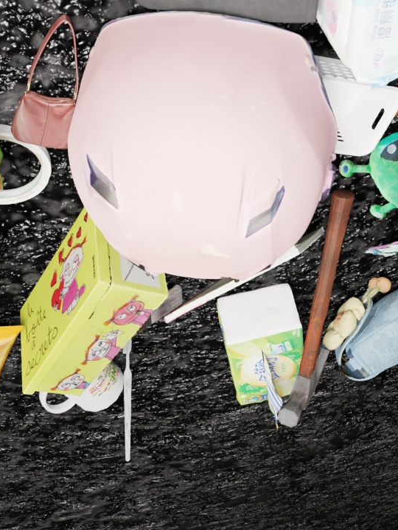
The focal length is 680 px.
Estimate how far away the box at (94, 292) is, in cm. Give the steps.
Edge pixels: (131, 262), (23, 393)
Real size ≈ 18.8 cm
Size in pixels = √((131 - 23)² + (393 - 262)²) = 170 px
Distance from the camera = focal length × real size / size in pixels = 680 × 18.8 / 170 = 75.2 cm
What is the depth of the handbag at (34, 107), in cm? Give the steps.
Edge pixels: (63, 15), (37, 145)
Real size ≈ 11.3 cm
Size in pixels = √((63 - 37)² + (145 - 15)²) = 133 px
Distance from the camera = focal length × real size / size in pixels = 680 × 11.3 / 133 = 57.8 cm
